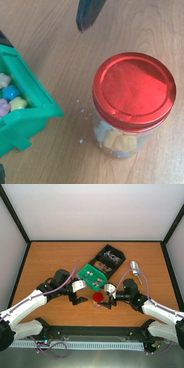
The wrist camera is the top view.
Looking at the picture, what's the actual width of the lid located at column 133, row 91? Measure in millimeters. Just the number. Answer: 59
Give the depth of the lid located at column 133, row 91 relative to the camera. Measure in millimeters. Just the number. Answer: 148
